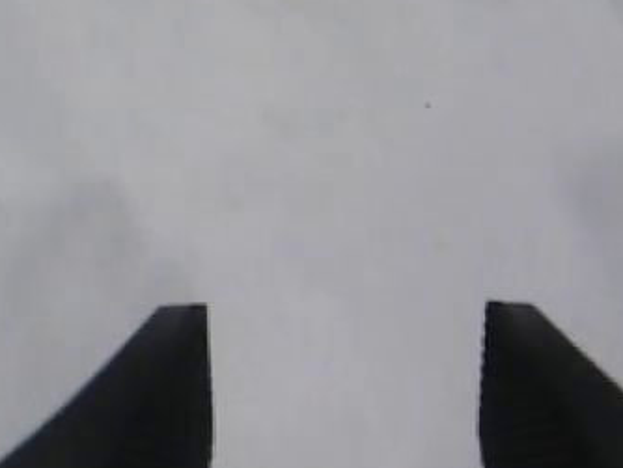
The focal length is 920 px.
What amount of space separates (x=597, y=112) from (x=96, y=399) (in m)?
0.341

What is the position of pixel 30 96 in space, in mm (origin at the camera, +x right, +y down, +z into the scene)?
(-83, -41, 273)

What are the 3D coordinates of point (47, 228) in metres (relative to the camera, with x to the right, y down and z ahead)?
(-0.074, -0.002, 0.263)

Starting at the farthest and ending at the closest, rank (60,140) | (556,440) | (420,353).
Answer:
1. (420,353)
2. (60,140)
3. (556,440)

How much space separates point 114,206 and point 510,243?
15.1cm

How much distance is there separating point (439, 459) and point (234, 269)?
9.0 centimetres

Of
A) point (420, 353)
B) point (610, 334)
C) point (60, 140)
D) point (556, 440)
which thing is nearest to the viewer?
point (556, 440)

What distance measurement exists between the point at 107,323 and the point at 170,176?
5.0 centimetres

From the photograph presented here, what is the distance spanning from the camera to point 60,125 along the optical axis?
0.901 feet

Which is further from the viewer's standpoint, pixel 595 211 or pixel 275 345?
pixel 595 211

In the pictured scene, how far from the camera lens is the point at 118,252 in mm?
271

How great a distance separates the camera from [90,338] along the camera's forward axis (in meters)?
0.260

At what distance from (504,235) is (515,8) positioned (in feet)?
0.358

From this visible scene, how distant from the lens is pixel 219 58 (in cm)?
30.8

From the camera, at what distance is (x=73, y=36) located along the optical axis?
0.937 feet

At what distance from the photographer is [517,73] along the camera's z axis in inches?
14.88

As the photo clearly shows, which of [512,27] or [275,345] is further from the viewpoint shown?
[512,27]

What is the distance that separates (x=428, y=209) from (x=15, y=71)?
0.148 meters

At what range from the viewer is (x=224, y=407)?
10.75 inches

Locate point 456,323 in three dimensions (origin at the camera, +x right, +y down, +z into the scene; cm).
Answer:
(5.0, 3.1, 32.3)

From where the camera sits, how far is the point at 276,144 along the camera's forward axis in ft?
1.015

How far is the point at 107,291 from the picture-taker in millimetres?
266
